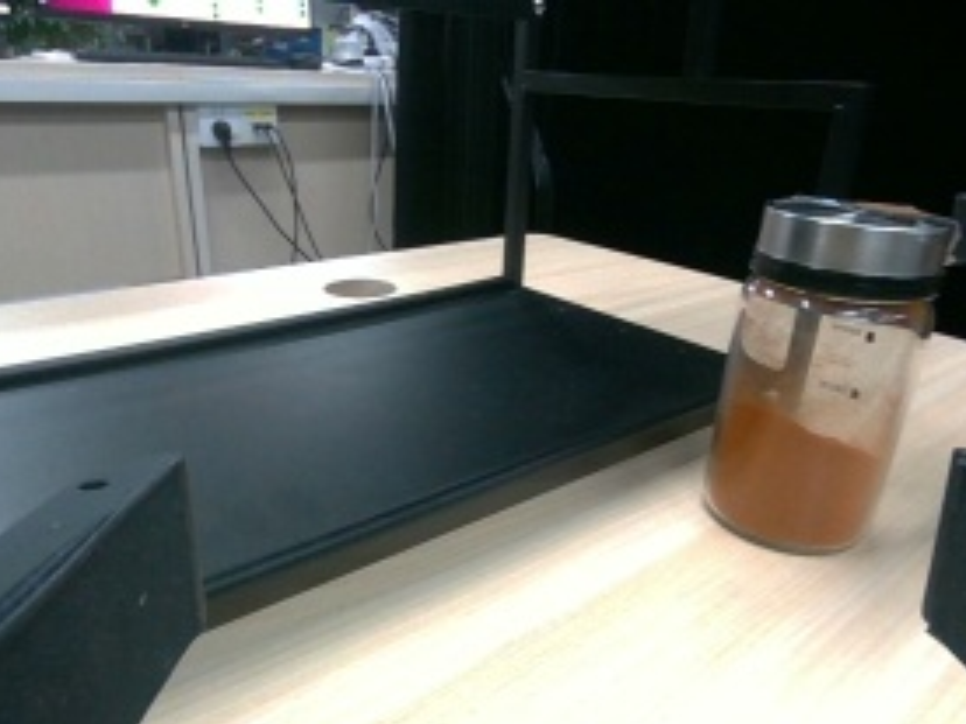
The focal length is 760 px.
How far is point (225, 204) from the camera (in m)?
1.62
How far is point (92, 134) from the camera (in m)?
1.41
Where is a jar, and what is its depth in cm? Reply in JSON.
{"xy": [824, 372], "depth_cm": 22.7}
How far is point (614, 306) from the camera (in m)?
0.50
